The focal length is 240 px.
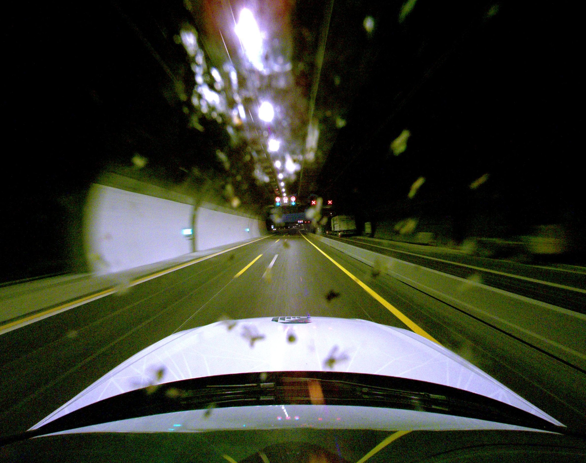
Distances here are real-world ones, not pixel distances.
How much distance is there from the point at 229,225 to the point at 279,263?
50.5 feet

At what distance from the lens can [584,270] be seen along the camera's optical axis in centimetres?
738

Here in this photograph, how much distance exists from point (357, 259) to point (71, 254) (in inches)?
420

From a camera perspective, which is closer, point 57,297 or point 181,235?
point 57,297

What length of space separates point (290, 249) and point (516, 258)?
450 inches

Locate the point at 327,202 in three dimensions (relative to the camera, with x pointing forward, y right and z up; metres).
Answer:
(39.73, 5.72, 4.82)

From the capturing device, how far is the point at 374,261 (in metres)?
8.67

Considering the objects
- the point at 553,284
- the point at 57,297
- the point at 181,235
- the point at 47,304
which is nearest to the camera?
the point at 47,304

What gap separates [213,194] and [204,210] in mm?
1331

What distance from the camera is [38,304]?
476cm

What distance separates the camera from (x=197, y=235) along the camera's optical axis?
16128 mm

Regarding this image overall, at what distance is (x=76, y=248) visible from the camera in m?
7.66

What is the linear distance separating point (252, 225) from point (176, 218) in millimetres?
25347

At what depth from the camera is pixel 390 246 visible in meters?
17.9

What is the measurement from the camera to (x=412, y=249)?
14988 mm

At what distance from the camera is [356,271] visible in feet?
26.5

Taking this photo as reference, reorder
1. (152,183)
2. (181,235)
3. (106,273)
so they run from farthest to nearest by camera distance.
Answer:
1. (181,235)
2. (152,183)
3. (106,273)

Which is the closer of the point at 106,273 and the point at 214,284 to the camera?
the point at 214,284

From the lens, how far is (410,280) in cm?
598

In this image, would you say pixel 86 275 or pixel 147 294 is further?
pixel 86 275

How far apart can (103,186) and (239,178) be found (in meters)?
12.4

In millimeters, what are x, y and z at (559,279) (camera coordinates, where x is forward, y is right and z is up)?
(6540, 7052, -1249)

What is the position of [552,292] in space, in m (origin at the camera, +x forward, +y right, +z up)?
(5.37, 5.64, -1.30)
